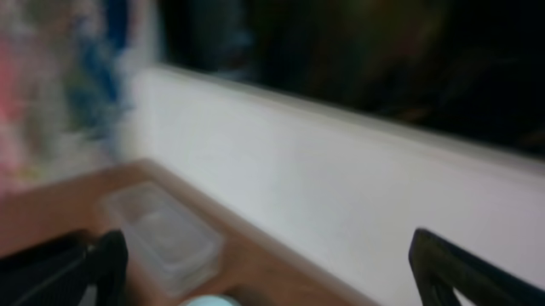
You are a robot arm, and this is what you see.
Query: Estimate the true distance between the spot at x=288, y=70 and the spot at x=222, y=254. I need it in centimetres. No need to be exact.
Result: 47 cm.
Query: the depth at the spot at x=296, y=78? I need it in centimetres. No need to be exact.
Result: 62 cm.
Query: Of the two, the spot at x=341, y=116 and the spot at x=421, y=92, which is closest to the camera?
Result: The spot at x=421, y=92.
